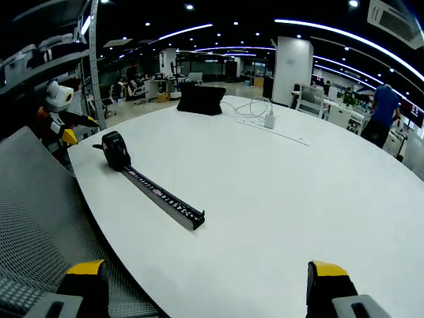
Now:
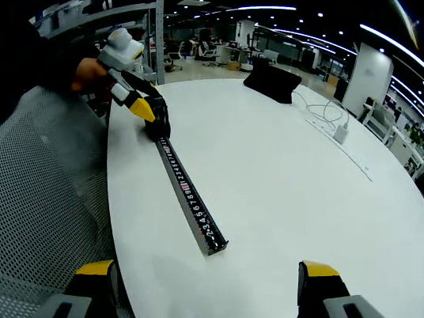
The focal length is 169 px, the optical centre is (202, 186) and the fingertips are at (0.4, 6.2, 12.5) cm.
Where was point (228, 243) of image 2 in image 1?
[204, 214]
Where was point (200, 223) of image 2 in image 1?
[178, 210]
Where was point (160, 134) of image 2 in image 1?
[123, 164]
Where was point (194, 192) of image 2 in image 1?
[165, 193]
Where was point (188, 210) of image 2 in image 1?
[166, 206]
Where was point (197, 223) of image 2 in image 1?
[176, 210]
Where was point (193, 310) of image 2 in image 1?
[194, 280]
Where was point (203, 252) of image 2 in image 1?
[189, 230]
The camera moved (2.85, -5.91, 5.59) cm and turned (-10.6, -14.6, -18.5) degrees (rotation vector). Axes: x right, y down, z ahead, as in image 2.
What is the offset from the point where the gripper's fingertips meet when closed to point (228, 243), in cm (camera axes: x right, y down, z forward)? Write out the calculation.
In image 1: (204, 214)
Lens distortion: small
Corrected for the turn = (204, 214) rotated by (10.6, 14.6, 18.5) degrees = (243, 189)
Disparity in y = 189 - 243 = -54 px
Pixels from centre = 189 - 186 = 3 px
Depth = (focal length × move down - pixels from centre × move ahead) / disparity = (169 × (-5.91) - 3 × 5.59) / (-54) = (-998.79 - 16.77) / (-54) = -1015.56 / (-54) = 18.8 cm
Right of the camera ≈ 3.0 cm
Down from the camera ≈ 6.7 cm
Offset = (right, down, depth) - fingertips = (3.0, 6.7, 18.8) - (0.4, 6.2, 12.5) = (2.6, 0.5, 6.3) cm
Between the fingers? no
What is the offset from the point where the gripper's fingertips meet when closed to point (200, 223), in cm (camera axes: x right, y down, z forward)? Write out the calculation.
In image 1: (178, 210)
Lens distortion: small
Corrected for the turn = (178, 210) rotated by (10.6, 14.6, 18.5) degrees = (219, 177)
Disparity in y = 177 - 223 = -46 px
Pixels from centre = 177 - 186 = -9 px
Depth = (focal length × move down - pixels from centre × move ahead) / disparity = (169 × (-5.91) - (-9) × 5.59) / (-46) = (-998.79 - (-50.31)) / (-46) = -948.48 / (-46) = 20.6 cm
Right of the camera ≈ -0.2 cm
Down from the camera ≈ 4.7 cm
Offset = (right, down, depth) - fingertips = (-0.2, 4.7, 20.6) - (0.4, 6.2, 12.5) = (-0.6, -1.5, 8.1) cm
Between the fingers? no
